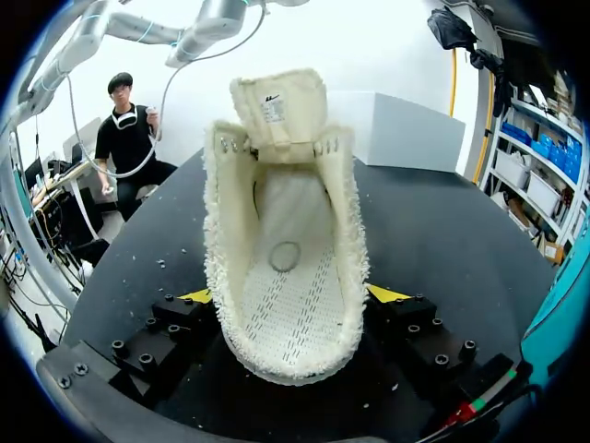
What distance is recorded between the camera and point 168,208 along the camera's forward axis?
211 mm

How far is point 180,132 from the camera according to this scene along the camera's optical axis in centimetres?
139.4

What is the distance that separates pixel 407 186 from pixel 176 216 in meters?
0.33

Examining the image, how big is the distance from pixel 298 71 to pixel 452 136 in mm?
417

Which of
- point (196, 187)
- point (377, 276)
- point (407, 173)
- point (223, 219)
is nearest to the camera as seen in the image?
point (223, 219)

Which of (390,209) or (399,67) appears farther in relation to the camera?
(399,67)

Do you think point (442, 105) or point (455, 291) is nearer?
point (455, 291)

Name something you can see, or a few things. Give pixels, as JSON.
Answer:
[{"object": "shoe", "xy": [285, 268]}]

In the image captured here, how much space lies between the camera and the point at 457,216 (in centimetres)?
21.1

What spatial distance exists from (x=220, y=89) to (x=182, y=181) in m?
1.42

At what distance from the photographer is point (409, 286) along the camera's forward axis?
0.13 meters

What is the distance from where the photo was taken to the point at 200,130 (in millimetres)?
1412

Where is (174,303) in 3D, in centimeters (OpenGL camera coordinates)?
(-5.4, -3.7, -6.9)

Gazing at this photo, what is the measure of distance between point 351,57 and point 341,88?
0.989 feet

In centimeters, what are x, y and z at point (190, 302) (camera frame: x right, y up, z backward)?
(-4.9, -3.8, -7.4)

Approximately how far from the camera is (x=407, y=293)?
0.403ft

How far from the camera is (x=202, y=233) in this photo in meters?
0.17

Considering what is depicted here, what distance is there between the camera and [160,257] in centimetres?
14.3
